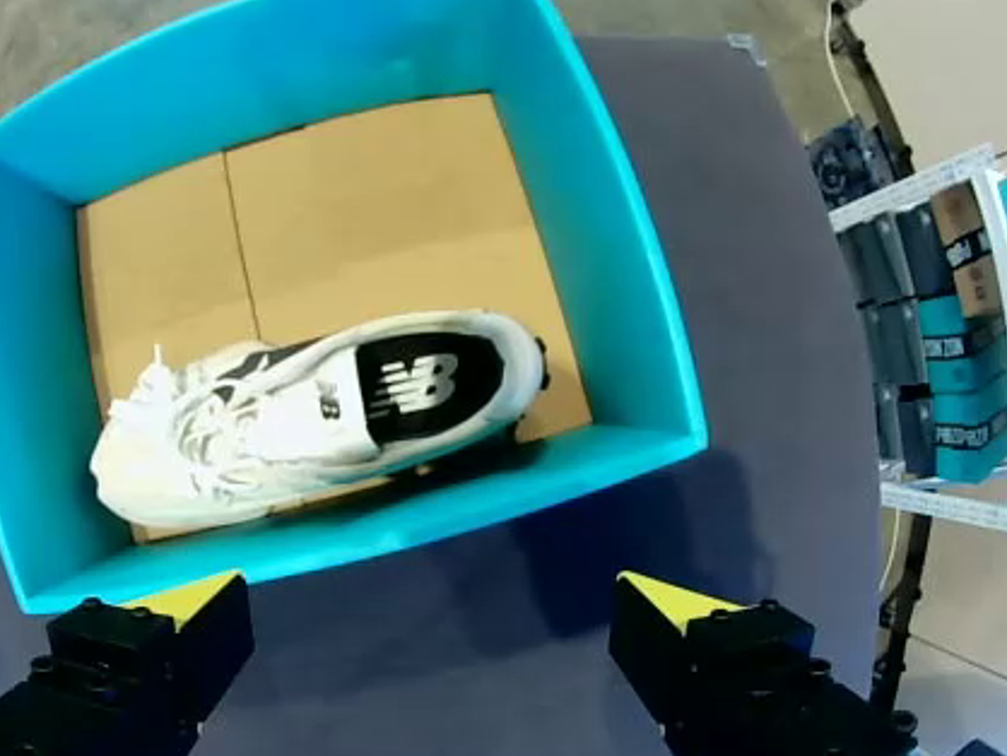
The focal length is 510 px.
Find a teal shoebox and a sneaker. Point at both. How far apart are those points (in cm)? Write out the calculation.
Teal shoebox: at (321, 46), depth ≈ 25.8 cm
Sneaker: at (220, 441), depth ≈ 24.5 cm
Difference in the image plane ≈ 24.6 cm
Depth difference = 25.8 − 24.5 = 1.3 cm
Straight-line distance = √(difference in the image plane² + depth difference²) = √(24.6² + 1.3²) = 24.6 cm
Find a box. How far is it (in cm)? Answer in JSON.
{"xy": [321, 227], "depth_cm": 33.9}
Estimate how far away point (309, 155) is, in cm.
33.8
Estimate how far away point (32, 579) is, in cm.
20.8
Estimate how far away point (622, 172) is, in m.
0.21
